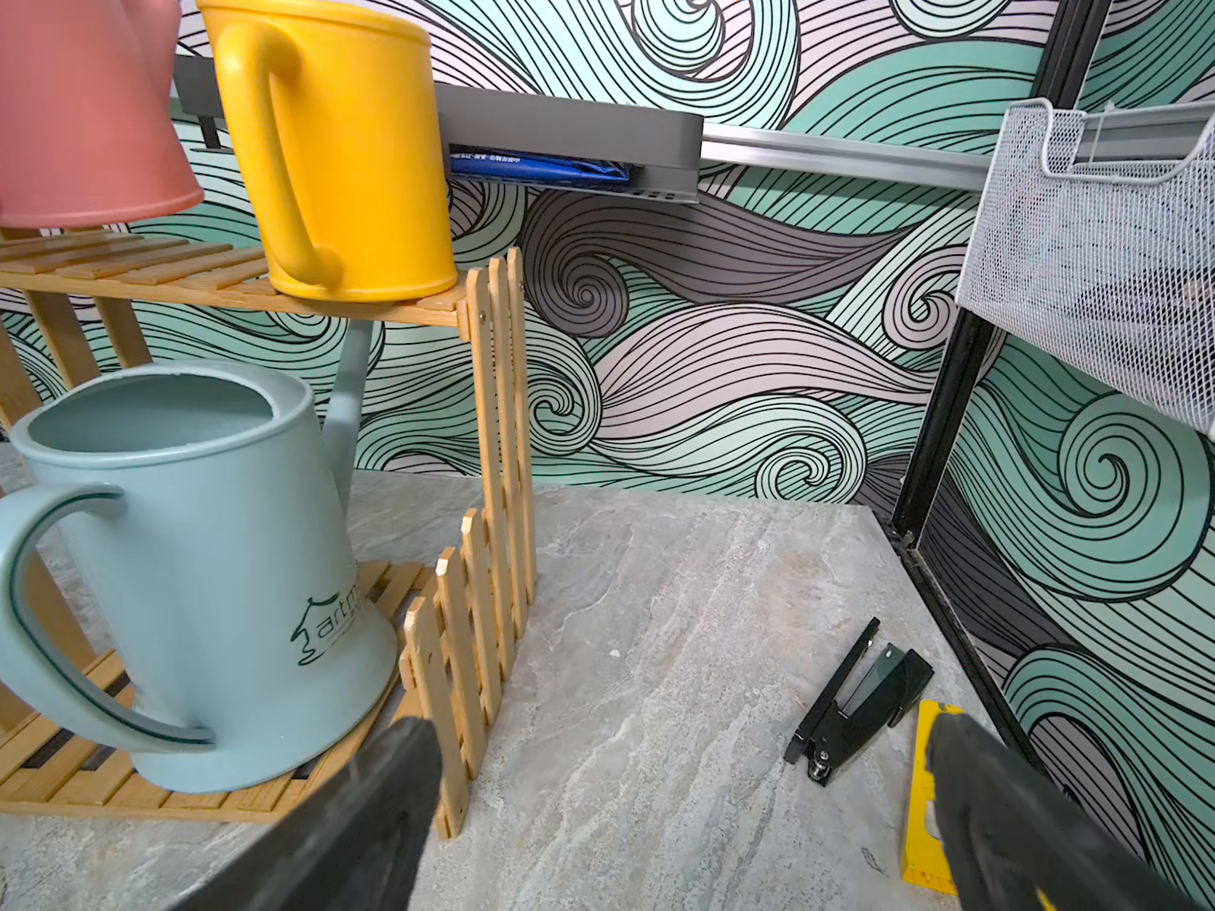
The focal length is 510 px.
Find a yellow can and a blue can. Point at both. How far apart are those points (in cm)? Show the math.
Yellow can: at (356, 157), depth ≈ 24.0 cm
Blue can: at (206, 553), depth ≈ 25.0 cm
Offset in the image plane ≈ 19.2 cm
Depth offset = 25.0 - 24.0 = 1.0 cm
Total distance = sqrt(offset in the image plane^2 + depth offset^2) = sqrt(19.2^2 + 1.0^2) = 19.2 cm
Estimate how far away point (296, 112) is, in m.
0.224
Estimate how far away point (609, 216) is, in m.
0.551
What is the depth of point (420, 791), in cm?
9.6
